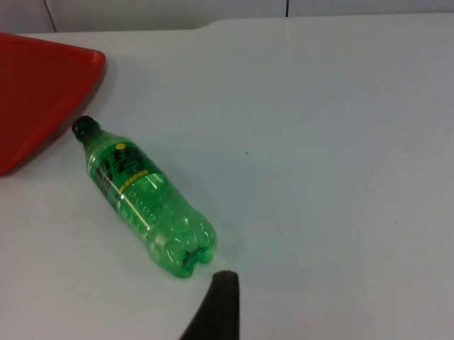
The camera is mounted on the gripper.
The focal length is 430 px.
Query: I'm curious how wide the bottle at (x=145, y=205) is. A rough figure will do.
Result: Around 6 cm, I'd say.
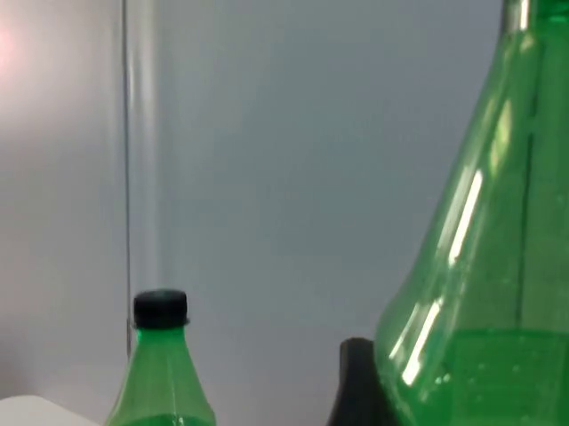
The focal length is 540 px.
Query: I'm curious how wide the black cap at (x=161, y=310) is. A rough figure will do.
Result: Around 3 cm, I'd say.
